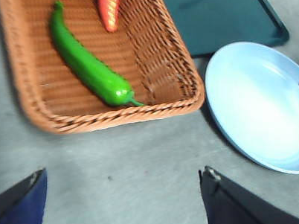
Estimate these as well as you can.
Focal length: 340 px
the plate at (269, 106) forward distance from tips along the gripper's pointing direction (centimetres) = 34
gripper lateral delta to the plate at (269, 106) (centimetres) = 20 right
